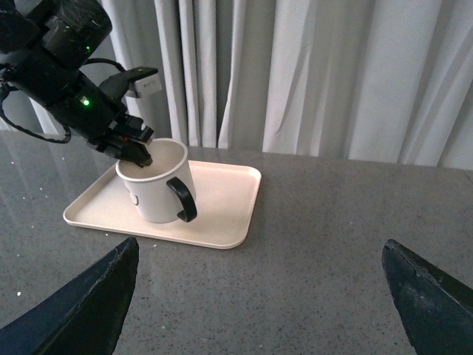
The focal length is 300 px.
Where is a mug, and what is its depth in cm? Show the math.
Location: (161, 190)
Edge pixels: (127, 189), (191, 176)
Apparent size = √((191 - 127)² + (189 - 176)²) = 65 px
Real size ≈ 8.9 cm
Depth = focal length · real size / apparent size = 300 · 8.9 / 65 = 41.1 cm
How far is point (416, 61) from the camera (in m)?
0.49
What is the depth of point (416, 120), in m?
0.56
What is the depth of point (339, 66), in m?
0.55
